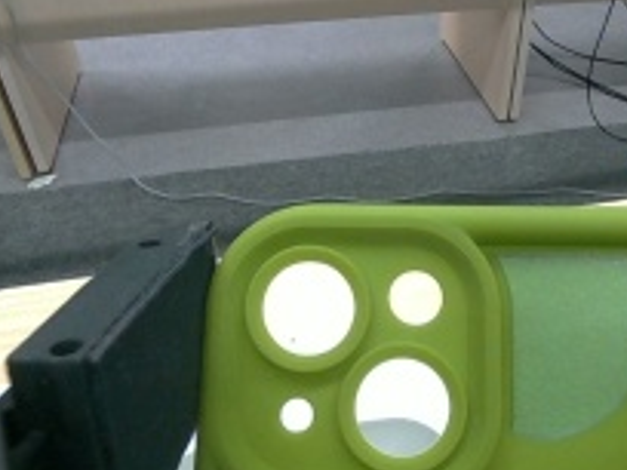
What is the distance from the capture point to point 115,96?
200.4cm

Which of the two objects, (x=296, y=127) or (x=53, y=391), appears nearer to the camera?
(x=53, y=391)

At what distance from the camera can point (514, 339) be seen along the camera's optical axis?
7.9 centimetres

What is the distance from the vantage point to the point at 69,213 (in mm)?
1597

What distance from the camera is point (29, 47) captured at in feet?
5.581

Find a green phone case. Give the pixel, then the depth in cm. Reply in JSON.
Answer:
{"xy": [471, 431], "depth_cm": 7.6}

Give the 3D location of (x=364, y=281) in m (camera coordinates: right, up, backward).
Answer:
(0.006, -0.006, -0.081)

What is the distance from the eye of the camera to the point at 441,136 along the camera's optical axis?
67.82 inches

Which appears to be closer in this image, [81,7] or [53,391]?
[53,391]

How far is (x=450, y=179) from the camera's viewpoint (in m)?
1.580

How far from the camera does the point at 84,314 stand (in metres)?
0.074

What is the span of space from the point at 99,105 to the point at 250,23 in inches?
23.61

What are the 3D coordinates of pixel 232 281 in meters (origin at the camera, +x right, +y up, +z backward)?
(-0.010, -0.006, -0.085)

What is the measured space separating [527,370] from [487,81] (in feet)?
6.050

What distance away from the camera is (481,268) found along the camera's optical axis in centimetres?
7.8

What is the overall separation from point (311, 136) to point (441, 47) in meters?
0.653

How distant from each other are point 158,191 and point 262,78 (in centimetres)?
58.9

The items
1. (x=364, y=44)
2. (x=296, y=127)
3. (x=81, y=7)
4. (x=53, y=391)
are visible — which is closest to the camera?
(x=53, y=391)
